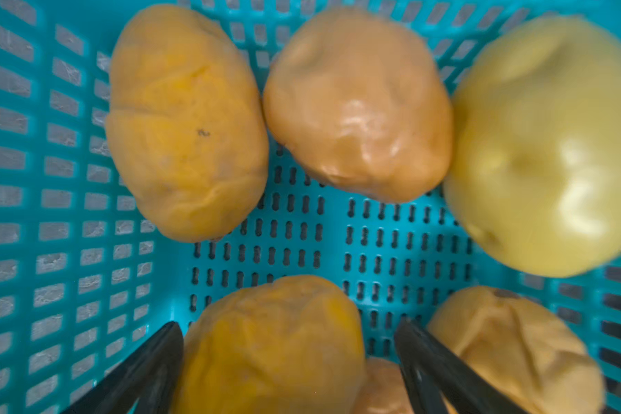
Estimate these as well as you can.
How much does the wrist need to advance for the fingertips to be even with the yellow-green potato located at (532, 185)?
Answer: Around 0.6 inches to go.
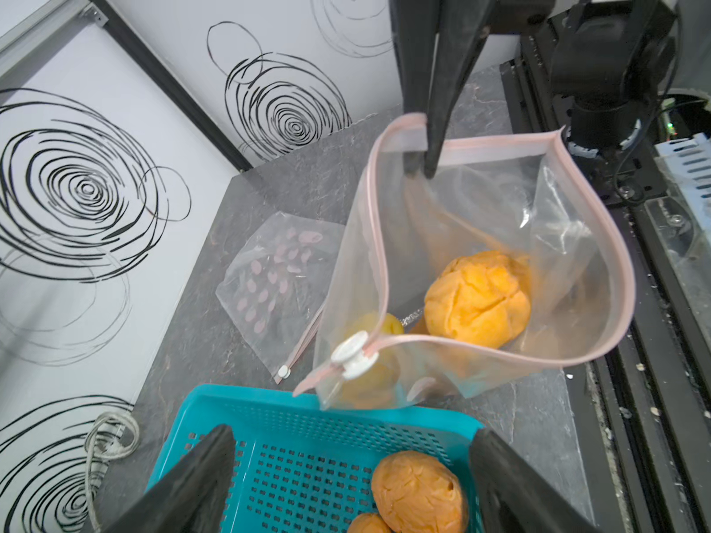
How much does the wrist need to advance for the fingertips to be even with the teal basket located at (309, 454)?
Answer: Around 6.5 inches to go.
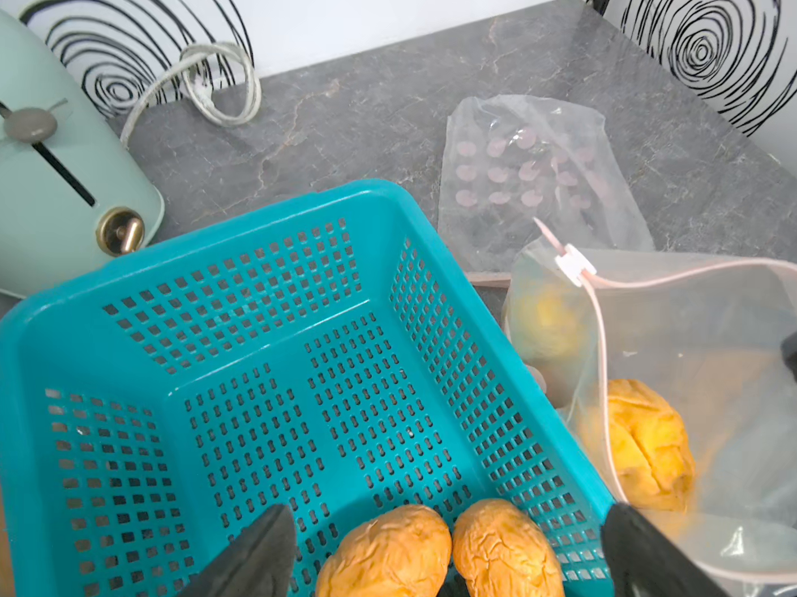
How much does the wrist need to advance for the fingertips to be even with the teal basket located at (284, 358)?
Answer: Around 8.6 inches to go.
